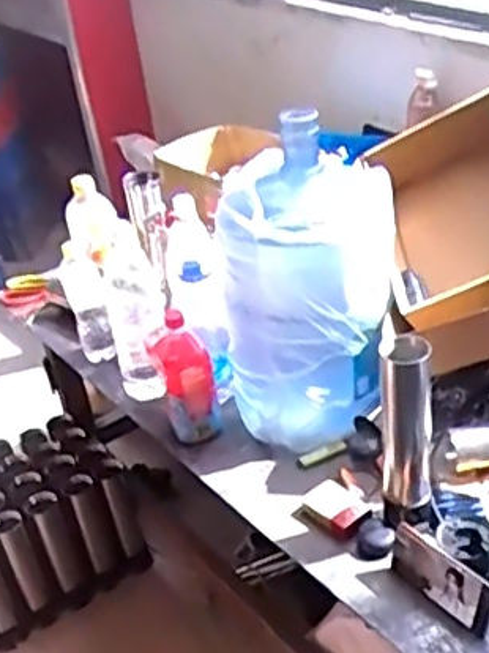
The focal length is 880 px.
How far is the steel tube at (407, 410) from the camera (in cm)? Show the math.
Endpoints: (407, 333), (406, 510)
Physical size ≈ 23.4 cm
Apparent size = √((407 − 406)² + (510 − 333)²) = 177 px
Depth = focal length × physical size / apparent size = 880 × 23.4 / 177 = 116.3 cm
